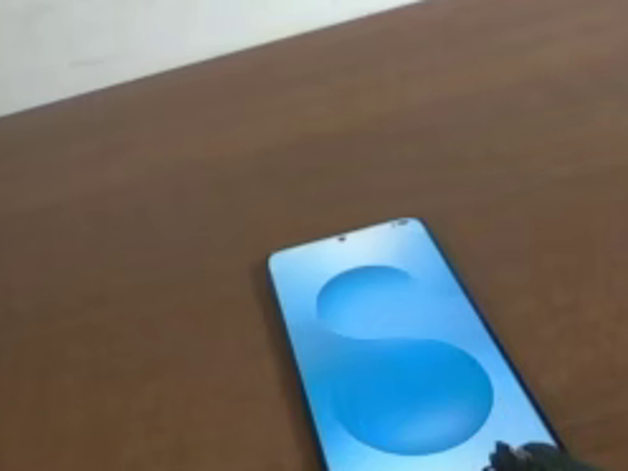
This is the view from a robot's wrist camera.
Please identify which of the point at <292, 282> and the point at <343, 388> is nearest the camera. -> point at <343, 388>
How much farther from the camera is the point at <72, 264> than the point at <145, 464>? Give it in millimeters. -> 113
Need depth of the point at <148, 110> from the camera. Give it in millimeters. -> 560
